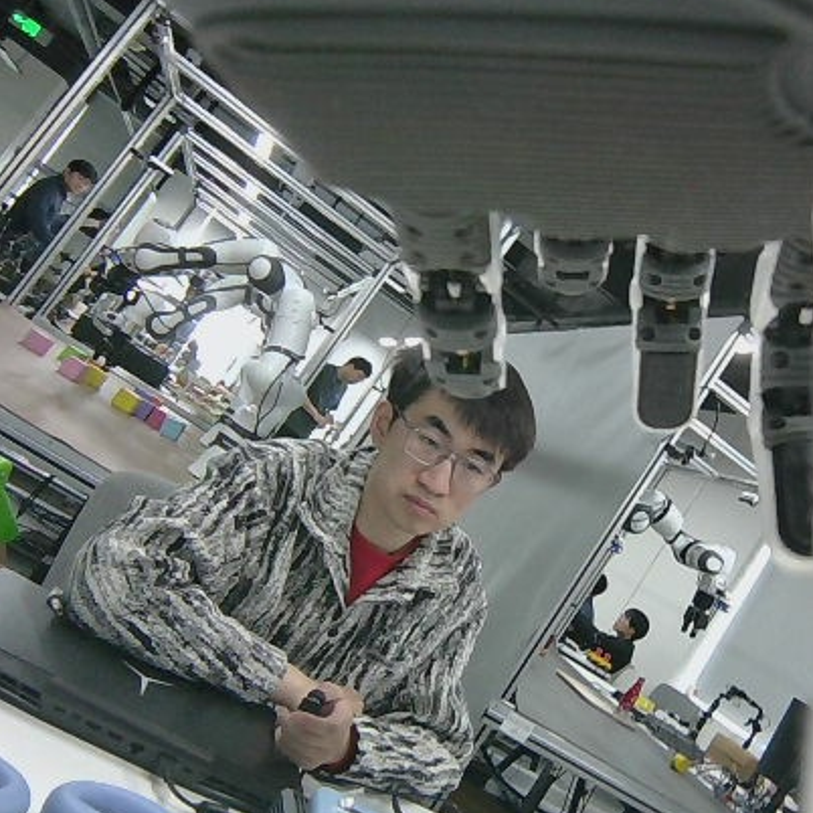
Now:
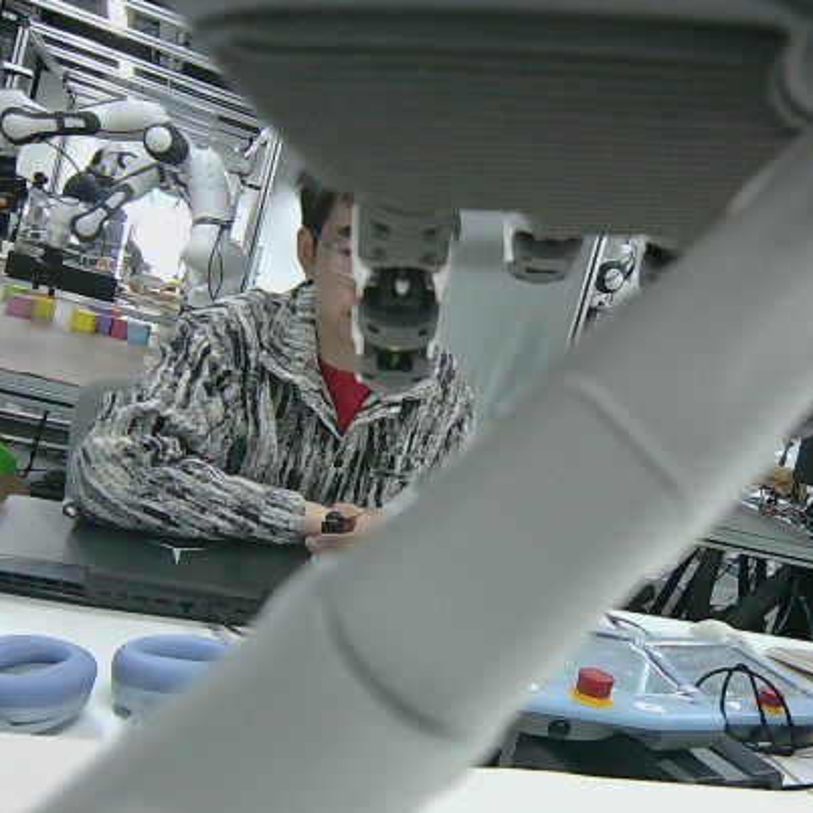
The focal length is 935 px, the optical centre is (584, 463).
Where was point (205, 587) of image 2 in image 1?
[158, 730]
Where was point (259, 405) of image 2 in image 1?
[279, 552]
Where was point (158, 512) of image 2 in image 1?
[142, 634]
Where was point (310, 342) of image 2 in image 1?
[351, 506]
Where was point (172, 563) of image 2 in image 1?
[136, 693]
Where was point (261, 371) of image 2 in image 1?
[294, 520]
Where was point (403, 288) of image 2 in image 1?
moved
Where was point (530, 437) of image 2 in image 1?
moved
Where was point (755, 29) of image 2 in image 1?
on the gripper
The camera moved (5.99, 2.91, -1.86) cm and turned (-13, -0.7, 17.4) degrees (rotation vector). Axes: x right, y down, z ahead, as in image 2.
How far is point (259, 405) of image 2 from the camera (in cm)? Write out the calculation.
In image 1: (279, 552)
Lens distortion: small
With the camera's turn undone = (279, 552) rotated by (13, 0.7, -17.4) degrees = (302, 427)
Disparity in x = 302 - 259 = 43 px
Pixels from centre = 302 - 584 = -282 px
Depth = (focal length × move right - pixels from centre × move ahead) / disparity = (935 × 5.99 - (-282) × (-1.86)) / 43 = (5600.65 - 524.52) / 43 = 5076.13 / 43 = 118.0 cm
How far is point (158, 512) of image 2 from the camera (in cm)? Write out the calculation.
In image 1: (142, 634)
Lens distortion: small
With the camera's turn undone = (142, 634) rotated by (13, 0.7, -17.4) degrees = (206, 541)
Disparity in x = 206 - 158 = 48 px
Pixels from centre = 206 - 584 = -378 px
Depth = (focal length × move right - pixels from centre × move ahead) / disparity = (935 × 5.99 - (-378) × (-1.86)) / 48 = (5600.65 - 703.08) / 48 = 4897.57 / 48 = 102.0 cm
